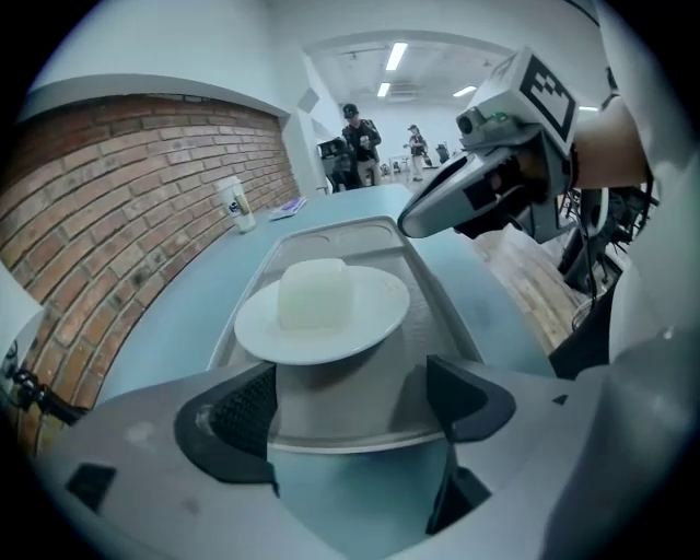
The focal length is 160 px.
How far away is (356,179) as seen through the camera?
1.854 metres

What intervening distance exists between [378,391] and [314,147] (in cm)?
205.0

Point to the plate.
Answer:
[377, 306]

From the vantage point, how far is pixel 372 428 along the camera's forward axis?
8.3cm

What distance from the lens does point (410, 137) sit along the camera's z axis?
340.7cm

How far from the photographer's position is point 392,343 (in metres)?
0.130

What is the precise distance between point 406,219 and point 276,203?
1.279 metres

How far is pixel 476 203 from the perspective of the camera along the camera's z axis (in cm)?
10.1

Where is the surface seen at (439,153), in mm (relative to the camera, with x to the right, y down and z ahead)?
(2420, -3542, 3688)

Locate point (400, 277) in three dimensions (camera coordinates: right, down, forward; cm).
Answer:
(5.4, -0.2, 18.4)

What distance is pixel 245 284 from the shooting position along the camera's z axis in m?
0.261

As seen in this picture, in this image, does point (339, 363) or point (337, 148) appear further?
point (337, 148)

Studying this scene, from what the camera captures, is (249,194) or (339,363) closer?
(339,363)

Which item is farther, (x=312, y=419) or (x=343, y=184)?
(x=343, y=184)

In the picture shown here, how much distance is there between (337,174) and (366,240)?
78.26 inches

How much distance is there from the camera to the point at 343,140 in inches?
59.33

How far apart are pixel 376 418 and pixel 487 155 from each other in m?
0.205

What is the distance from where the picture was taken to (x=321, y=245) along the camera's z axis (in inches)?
10.50
